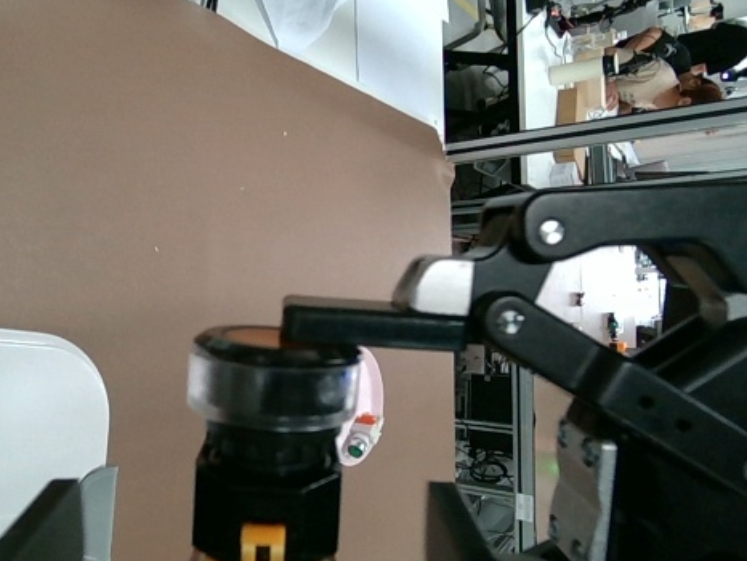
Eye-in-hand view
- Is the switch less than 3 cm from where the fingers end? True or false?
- false
